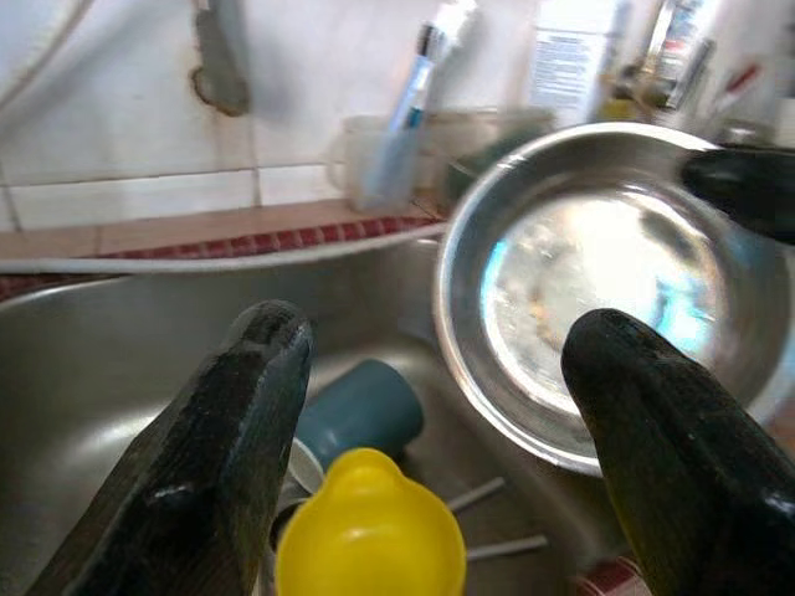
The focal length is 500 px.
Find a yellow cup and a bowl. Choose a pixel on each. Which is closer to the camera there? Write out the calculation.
Yellow cup: at (374, 534), depth ≈ 31.0 cm
Bowl: at (584, 222), depth ≈ 22.8 cm
Comparison: 22.8 < 31.0
Closer to the camera: bowl
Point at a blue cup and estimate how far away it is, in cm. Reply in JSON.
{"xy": [368, 409], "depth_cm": 36.9}
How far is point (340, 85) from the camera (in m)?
0.446
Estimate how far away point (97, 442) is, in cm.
38.1
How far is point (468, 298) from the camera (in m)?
0.226
